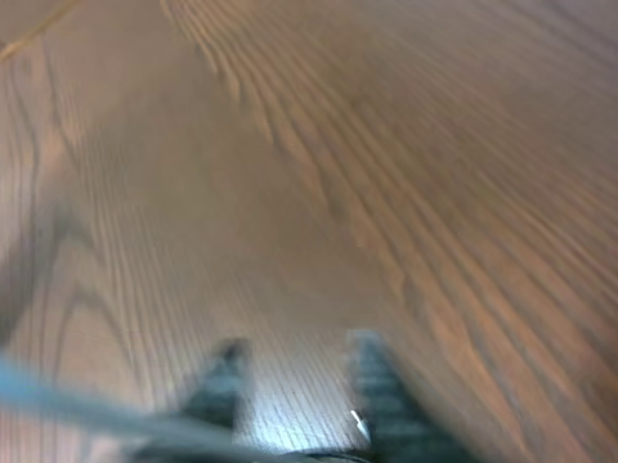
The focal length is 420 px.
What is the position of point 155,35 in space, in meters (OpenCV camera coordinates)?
(-0.197, -0.251, 0.522)

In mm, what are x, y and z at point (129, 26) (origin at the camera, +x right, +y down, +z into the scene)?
(-251, -287, 567)

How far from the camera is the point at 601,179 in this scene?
24.0 centimetres

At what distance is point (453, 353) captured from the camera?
0.740 ft

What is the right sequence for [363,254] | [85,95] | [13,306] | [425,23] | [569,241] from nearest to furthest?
[569,241]
[363,254]
[425,23]
[13,306]
[85,95]

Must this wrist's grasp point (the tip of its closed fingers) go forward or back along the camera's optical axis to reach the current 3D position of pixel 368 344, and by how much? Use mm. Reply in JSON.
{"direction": "forward", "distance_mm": 149}

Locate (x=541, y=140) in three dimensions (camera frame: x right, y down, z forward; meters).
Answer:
(0.143, -0.056, 0.263)

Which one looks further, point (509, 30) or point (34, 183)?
point (34, 183)

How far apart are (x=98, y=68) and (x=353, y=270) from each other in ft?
1.569

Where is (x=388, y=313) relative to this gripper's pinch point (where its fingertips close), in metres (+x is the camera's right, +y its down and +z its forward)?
(0.051, 0.014, 0.154)

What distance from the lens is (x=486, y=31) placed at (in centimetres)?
32.1

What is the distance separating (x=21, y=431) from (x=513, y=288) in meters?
0.361

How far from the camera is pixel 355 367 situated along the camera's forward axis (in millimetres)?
240

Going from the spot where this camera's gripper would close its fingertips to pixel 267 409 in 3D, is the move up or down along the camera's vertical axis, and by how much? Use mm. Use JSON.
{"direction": "down", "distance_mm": 72}

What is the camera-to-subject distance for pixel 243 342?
0.898 feet

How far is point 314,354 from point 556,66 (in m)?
0.248

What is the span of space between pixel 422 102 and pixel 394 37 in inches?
3.20

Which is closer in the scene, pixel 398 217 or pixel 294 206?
pixel 398 217

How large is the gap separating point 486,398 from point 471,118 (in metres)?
0.179

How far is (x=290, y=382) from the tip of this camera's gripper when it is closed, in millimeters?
165

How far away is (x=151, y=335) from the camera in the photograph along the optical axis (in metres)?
0.305

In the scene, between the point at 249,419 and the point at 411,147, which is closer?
the point at 249,419

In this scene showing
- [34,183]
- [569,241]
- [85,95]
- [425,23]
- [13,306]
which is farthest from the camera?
[85,95]

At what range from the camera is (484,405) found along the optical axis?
0.687 ft

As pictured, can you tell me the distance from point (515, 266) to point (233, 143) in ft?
0.804

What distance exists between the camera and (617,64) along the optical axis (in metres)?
0.269

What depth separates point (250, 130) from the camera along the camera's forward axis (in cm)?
36.8
